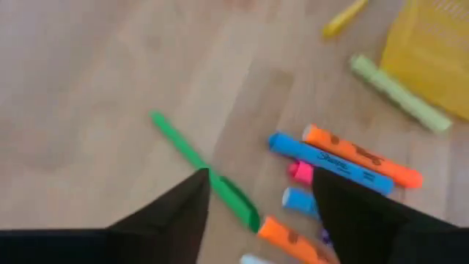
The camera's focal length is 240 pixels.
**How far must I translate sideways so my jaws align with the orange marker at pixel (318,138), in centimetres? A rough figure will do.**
Estimate: 7 centimetres right.

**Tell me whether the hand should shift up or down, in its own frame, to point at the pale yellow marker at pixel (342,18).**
You'd move up.

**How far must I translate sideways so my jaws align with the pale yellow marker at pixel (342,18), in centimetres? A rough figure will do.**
Estimate: 12 centimetres right.

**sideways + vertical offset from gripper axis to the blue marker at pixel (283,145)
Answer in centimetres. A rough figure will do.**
It's 3 centimetres right and 3 centimetres down in the gripper's frame.

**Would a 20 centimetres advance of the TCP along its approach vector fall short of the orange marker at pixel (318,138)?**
No.

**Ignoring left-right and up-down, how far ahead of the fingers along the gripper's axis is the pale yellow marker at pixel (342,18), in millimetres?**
It's 215 millimetres.

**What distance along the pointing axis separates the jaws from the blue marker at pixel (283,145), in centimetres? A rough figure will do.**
That'd be 10 centimetres.

